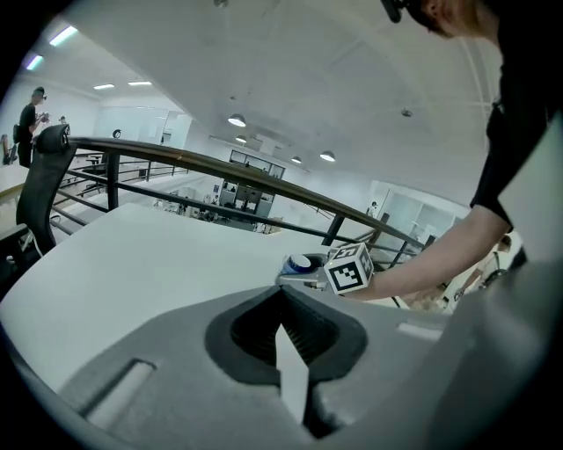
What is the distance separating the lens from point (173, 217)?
17.65 inches

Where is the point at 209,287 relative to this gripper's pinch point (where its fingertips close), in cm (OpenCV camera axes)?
(-17.0, 9.3, 15.2)

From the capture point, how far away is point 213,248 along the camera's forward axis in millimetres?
394

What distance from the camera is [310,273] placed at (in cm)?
30.7

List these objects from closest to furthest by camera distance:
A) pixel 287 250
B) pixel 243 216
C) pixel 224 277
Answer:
1. pixel 224 277
2. pixel 287 250
3. pixel 243 216

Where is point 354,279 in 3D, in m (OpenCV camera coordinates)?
(0.122, 0.096, 0.198)

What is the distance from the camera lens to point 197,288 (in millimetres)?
245

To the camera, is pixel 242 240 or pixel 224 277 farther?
pixel 242 240

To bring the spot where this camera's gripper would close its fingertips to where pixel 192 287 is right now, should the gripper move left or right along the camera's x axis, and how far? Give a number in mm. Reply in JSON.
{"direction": "left", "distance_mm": 203}

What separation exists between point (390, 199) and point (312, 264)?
596.4 cm

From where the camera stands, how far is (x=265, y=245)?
0.534 m

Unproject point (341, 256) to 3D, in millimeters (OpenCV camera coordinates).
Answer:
(109, 60, 226)

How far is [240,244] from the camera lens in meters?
0.472

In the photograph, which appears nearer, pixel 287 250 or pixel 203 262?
pixel 203 262

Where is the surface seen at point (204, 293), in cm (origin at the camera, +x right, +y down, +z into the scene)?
(-16.6, 15.1, 24.4)

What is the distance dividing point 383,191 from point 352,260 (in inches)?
229.31

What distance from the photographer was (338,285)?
21.4 centimetres

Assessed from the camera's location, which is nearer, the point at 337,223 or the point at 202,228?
the point at 202,228

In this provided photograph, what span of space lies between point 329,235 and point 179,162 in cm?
98.1

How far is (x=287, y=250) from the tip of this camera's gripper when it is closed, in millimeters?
458

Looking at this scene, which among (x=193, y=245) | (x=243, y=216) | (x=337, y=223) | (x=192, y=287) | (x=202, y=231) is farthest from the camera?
(x=337, y=223)

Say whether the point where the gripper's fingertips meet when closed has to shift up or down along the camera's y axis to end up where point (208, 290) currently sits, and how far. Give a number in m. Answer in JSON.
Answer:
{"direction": "down", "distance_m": 0.095}

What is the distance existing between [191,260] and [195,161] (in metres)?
0.453

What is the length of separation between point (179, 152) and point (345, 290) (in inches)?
30.09

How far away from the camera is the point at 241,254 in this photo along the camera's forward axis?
42.3cm

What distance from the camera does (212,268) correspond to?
1.042 ft

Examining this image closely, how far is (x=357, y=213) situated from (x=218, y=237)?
0.886 m
